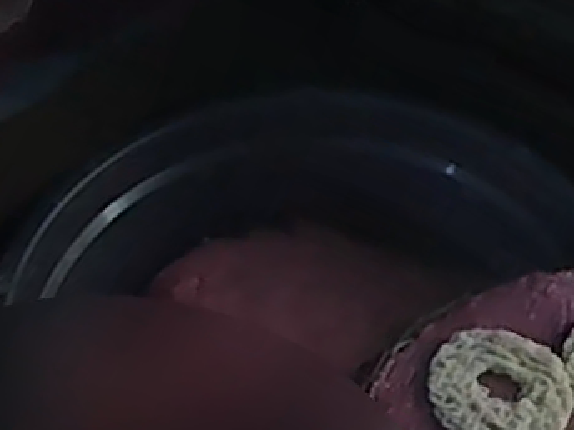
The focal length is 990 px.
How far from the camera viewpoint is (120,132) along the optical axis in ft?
2.625

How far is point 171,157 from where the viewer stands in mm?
759

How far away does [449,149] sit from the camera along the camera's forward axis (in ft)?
2.513

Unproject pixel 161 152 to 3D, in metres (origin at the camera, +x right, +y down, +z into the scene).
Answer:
(-0.095, -0.047, 0.753)

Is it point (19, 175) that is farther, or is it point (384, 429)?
point (19, 175)

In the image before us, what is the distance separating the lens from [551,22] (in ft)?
3.131

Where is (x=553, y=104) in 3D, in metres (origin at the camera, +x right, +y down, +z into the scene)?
(0.271, -0.113, 0.992)

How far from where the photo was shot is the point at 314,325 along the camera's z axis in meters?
0.810

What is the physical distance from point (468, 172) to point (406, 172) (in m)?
0.052

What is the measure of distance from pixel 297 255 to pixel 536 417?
0.296 meters

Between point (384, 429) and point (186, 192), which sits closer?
point (384, 429)

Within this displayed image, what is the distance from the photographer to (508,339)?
59.1 cm

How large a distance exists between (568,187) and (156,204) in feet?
1.035

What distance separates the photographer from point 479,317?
60.3cm

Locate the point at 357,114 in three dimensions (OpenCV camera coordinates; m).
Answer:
(0.057, -0.080, 0.781)

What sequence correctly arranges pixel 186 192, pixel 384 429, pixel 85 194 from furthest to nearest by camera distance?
1. pixel 186 192
2. pixel 85 194
3. pixel 384 429

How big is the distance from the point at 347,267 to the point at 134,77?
0.227 meters

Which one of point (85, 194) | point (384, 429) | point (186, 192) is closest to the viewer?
point (384, 429)

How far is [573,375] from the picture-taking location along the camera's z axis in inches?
22.63

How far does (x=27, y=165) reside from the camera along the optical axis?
0.720 metres

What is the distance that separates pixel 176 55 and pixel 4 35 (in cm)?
14.6

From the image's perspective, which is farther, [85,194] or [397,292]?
[397,292]

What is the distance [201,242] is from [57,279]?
5.60 inches
